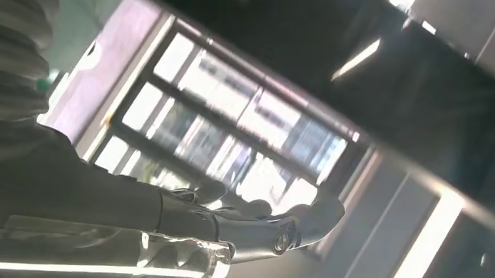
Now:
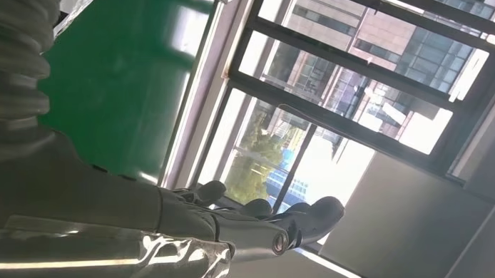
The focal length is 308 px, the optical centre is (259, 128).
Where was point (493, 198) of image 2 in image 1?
[344, 273]
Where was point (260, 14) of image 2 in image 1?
[156, 69]
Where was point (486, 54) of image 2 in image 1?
[344, 147]
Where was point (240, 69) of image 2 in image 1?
[124, 121]
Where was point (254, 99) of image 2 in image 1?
[137, 150]
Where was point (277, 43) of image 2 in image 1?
[171, 101]
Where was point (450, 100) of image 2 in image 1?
[316, 180]
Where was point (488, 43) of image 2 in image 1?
[348, 136]
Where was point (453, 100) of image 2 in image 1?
[318, 180]
